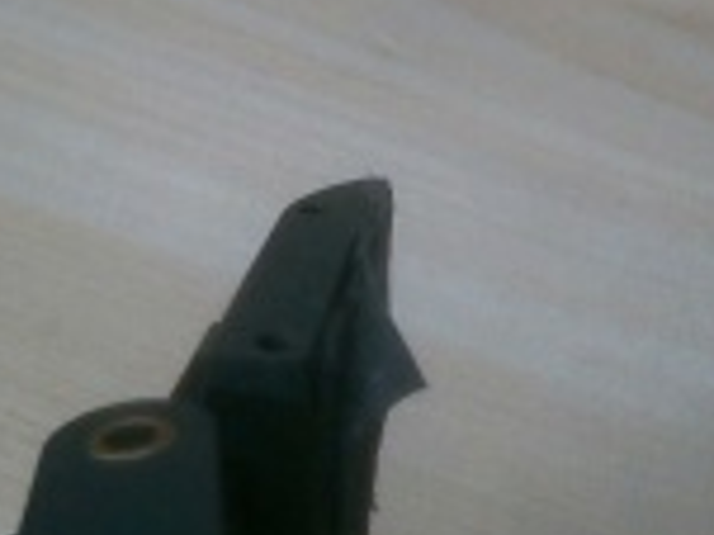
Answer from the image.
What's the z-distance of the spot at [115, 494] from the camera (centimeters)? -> 6.6
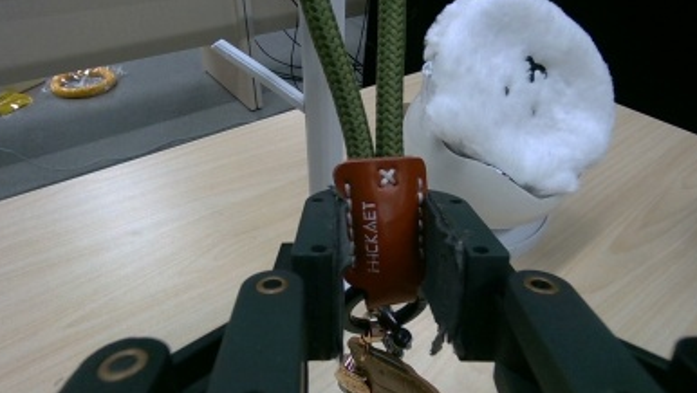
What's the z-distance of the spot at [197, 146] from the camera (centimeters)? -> 40.9
